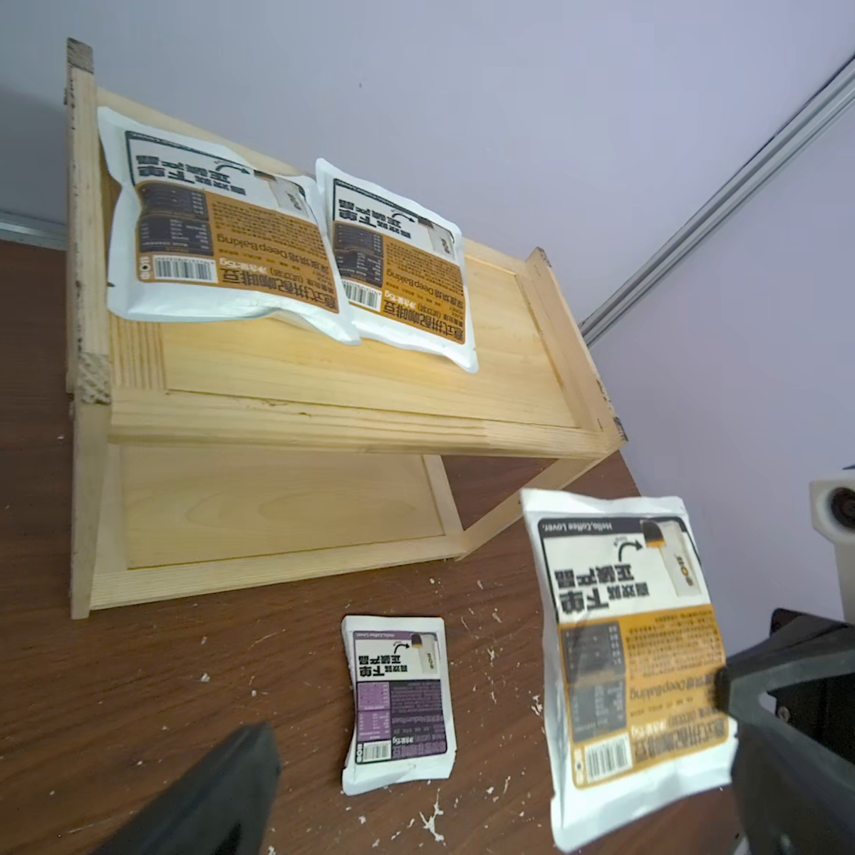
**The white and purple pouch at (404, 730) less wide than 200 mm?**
yes

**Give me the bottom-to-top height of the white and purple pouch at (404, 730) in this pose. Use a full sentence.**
The white and purple pouch at (404, 730) stands 16 mm high.

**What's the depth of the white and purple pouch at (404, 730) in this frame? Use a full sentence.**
The white and purple pouch at (404, 730) appears at a camera distance of 377 mm.

